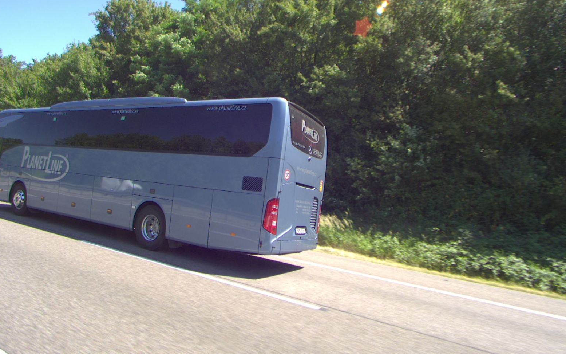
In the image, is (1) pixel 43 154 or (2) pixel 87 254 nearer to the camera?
(2) pixel 87 254

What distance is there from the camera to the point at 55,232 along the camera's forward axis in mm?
9112

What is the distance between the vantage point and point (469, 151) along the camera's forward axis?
15.1 metres

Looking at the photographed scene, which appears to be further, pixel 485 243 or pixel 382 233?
pixel 382 233

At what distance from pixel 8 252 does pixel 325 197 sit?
19.4ft

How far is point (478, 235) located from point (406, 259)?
380 centimetres

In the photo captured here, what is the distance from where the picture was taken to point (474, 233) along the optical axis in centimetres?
1425

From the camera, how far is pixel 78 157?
31.5 ft

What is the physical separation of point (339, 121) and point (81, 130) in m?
7.25

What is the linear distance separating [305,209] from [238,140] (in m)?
4.33

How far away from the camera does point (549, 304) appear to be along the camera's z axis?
866 cm

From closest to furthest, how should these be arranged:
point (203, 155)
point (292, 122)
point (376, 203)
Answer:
point (292, 122) < point (203, 155) < point (376, 203)

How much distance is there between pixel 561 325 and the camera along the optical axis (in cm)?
657

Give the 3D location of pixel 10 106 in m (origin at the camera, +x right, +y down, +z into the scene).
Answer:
(-25.29, -6.33, 32.11)

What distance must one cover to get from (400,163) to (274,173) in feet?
35.2

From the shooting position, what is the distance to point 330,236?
6.82 m

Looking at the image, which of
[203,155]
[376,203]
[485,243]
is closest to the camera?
[203,155]

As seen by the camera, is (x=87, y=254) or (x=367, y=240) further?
(x=367, y=240)

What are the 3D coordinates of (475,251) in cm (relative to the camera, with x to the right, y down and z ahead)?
(680, 254, 1307)

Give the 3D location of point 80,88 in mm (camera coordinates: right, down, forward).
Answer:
(-14795, -6227, 25663)

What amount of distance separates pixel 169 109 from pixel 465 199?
1280cm

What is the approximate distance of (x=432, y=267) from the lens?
41.4 feet

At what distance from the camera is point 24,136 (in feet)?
37.0
